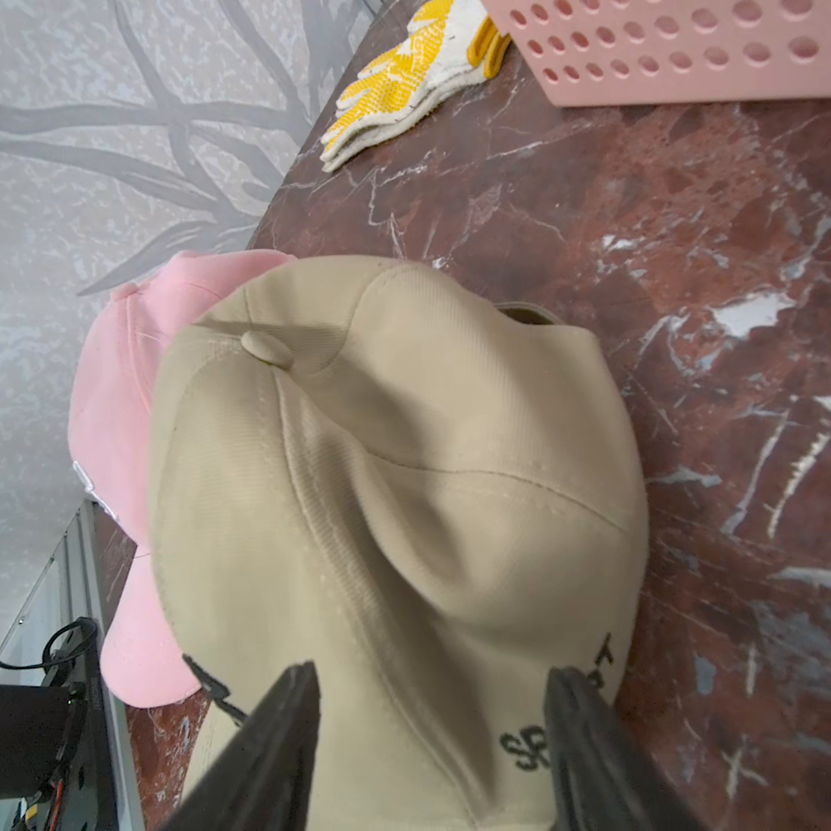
Would it be accurate to say the pink cap at (149, 679) is farther from the camera than the baseball cap at (399, 494)?
yes

Is it true that the part of the pink perforated basket at (606, 50) is anywhere but the left half of the image?
yes

If a gradient fades the image to black at its top edge, which of the pink cap at (149, 679) or the baseball cap at (399, 494) would be dimmed more?
the baseball cap

If the baseball cap at (399, 494) were put where the pink cap at (149, 679) is and the pink cap at (149, 679) where the baseball cap at (399, 494) is, would the pink cap at (149, 679) be moving away from the camera?
no

Cropping steadily from the left border, which object starts losing pixels first: the baseball cap at (399, 494) or the pink cap at (149, 679)?
the pink cap

If a divider is placed between the pink cap at (149, 679) and the baseball cap at (399, 494), on which side of it in the image does the pink cap at (149, 679) end up, right or left?
left

